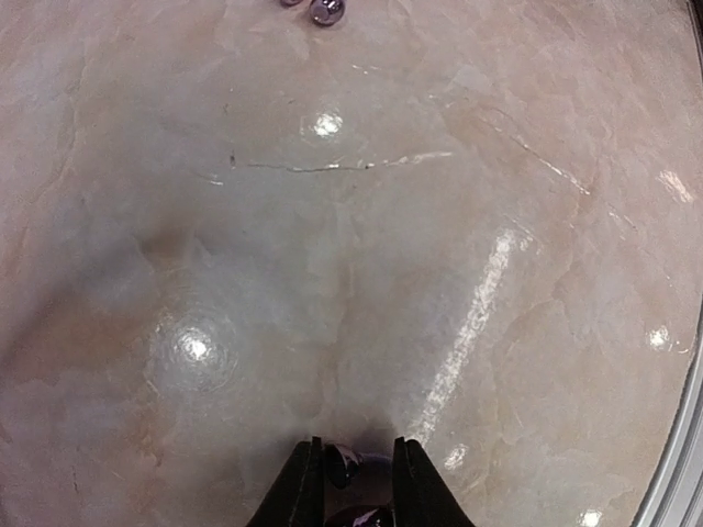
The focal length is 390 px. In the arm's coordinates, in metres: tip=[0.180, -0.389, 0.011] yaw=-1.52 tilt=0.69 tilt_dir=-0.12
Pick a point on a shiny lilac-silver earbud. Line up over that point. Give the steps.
Shiny lilac-silver earbud: at (327, 19)
Going straight down, the gripper lands at: (357, 456)
Error right in the image: about -0.007 m
Error up in the image: about 0.141 m
Image right, in the arm's axes = (cos(yaw), sin(yaw)) = (cos(-1.52), sin(-1.52)) = (0.051, -0.999)
Image up, in the arm's axes = (-sin(yaw), cos(yaw)) = (0.999, 0.051)
Move = error right * image right + error up * image up = -0.007 * (0.051, -0.999) + 0.141 * (0.999, 0.051) = (0.141, 0.014) m
Target = tip + move = (0.180, -0.389) + (0.141, 0.014) = (0.321, -0.375) m
Distance to move = sqrt(0.141^2 + 0.014^2) = 0.142 m
Already lined up (within 0.02 m)? 0.142 >= 0.02, so no
